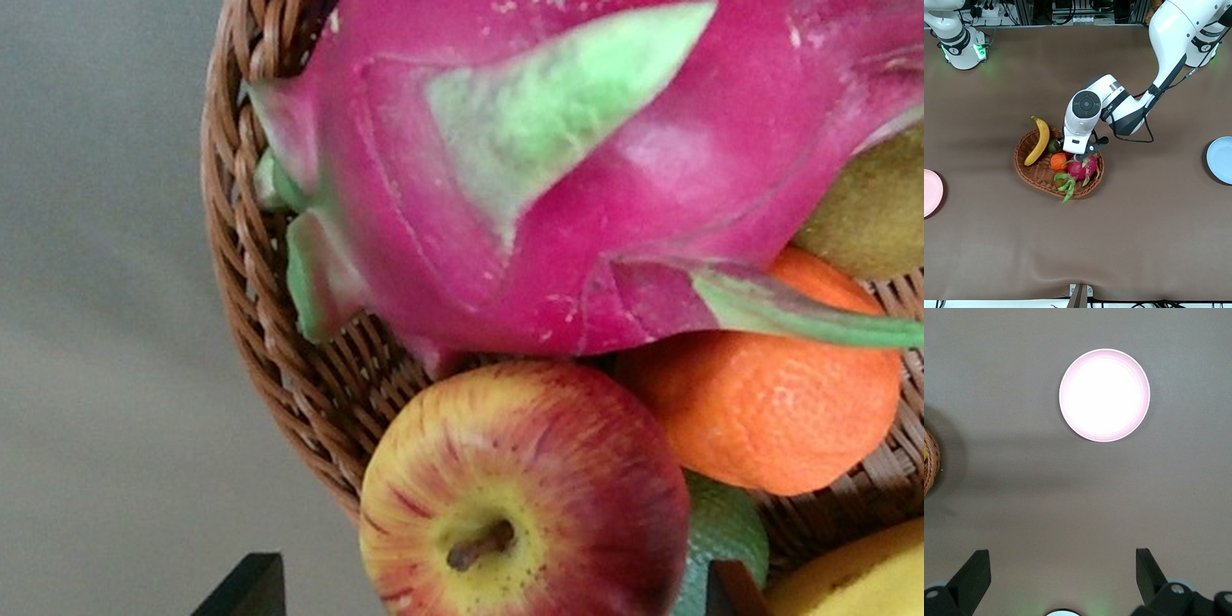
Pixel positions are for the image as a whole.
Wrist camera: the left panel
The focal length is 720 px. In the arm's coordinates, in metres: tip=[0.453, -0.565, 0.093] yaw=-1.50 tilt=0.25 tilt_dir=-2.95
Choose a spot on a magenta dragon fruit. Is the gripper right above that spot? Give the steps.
Magenta dragon fruit: at (573, 156)
Going straight down, the gripper lands at: (496, 600)
Error right in the picture ~ 0.015 m
Error up in the picture ~ 0.102 m
Picture right, in the arm's axes = (cos(yaw), sin(yaw)) = (cos(-1.50), sin(-1.50)) = (0.071, -0.997)
Picture up, in the arm's axes = (-sin(yaw), cos(yaw)) = (0.997, 0.071)
Move = error right * picture right + error up * picture up = 0.015 * (0.071, -0.997) + 0.102 * (0.997, 0.071) = (0.103, -0.008) m
Target = tip + move = (0.453, -0.565) + (0.103, -0.008) = (0.556, -0.573) m
Length of the move = sqrt(0.103**2 + (-0.008)**2) = 0.103 m
Lined up (within 0.02 m)? 0.103 >= 0.02, so no
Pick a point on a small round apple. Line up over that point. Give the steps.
Small round apple: at (523, 524)
Going straight down, the gripper lands at: (496, 600)
Error right in the picture ~ 0.006 m
Error up in the picture ~ 0.031 m
Picture right, in the arm's axes = (cos(yaw), sin(yaw)) = (cos(-1.50), sin(-1.50)) = (0.071, -0.997)
Picture up, in the arm's axes = (-sin(yaw), cos(yaw)) = (0.997, 0.071)
Move = error right * picture right + error up * picture up = 0.006 * (0.071, -0.997) + 0.031 * (0.997, 0.071) = (0.031, -0.004) m
Target = tip + move = (0.453, -0.565) + (0.031, -0.004) = (0.484, -0.569) m
Length of the move = sqrt(0.031**2 + (-0.004)**2) = 0.031 m
Lined up before the move (within 0.02 m)? 0.031 >= 0.02, so no
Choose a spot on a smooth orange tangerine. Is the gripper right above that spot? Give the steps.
Smooth orange tangerine: at (771, 406)
Going straight down, the gripper lands at: (496, 600)
Error right in the picture ~ 0.066 m
Error up in the picture ~ 0.038 m
Picture right, in the arm's axes = (cos(yaw), sin(yaw)) = (cos(-1.50), sin(-1.50)) = (0.071, -0.997)
Picture up, in the arm's axes = (-sin(yaw), cos(yaw)) = (0.997, 0.071)
Move = error right * picture right + error up * picture up = 0.066 * (0.071, -0.997) + 0.038 * (0.997, 0.071) = (0.043, -0.063) m
Target = tip + move = (0.453, -0.565) + (0.043, -0.063) = (0.496, -0.628) m
Length of the move = sqrt(0.043**2 + (-0.063)**2) = 0.076 m
Lined up (within 0.02 m)? 0.076 >= 0.02, so no
